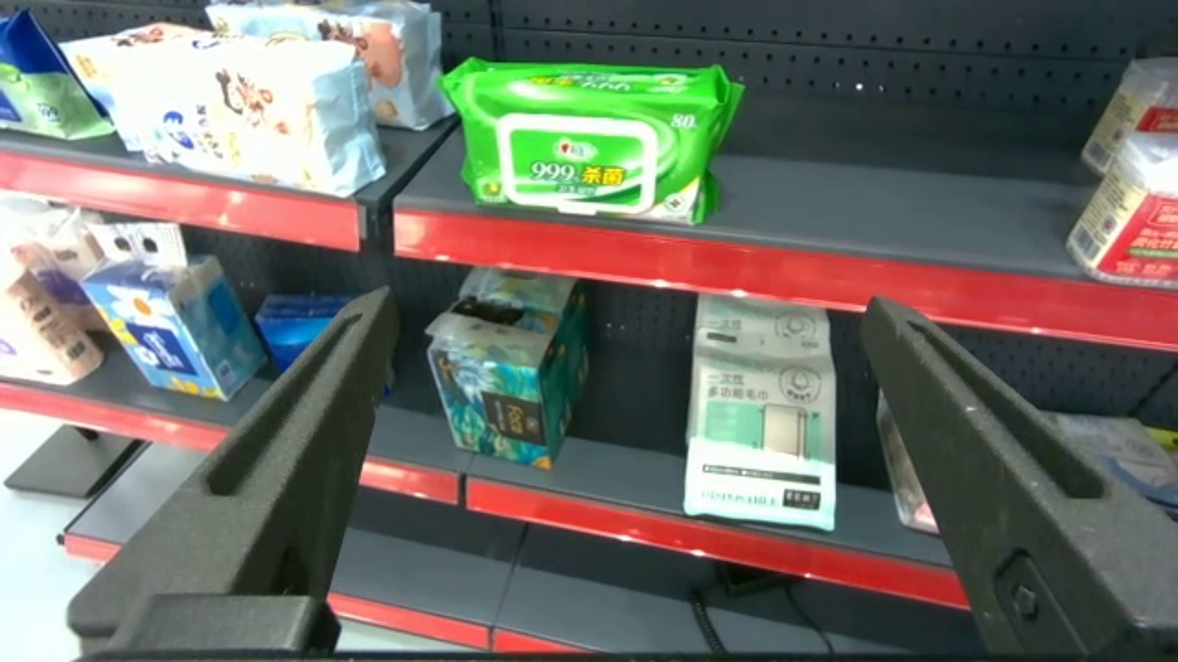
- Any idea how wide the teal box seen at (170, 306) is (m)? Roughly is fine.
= 0.15
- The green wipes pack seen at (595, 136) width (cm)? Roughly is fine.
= 11
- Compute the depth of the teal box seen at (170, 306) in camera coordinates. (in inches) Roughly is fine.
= 28
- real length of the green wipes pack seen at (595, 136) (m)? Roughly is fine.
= 0.18
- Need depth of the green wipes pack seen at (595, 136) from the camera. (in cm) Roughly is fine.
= 42
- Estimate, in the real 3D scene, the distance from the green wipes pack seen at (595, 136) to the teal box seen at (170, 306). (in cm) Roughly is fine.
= 58
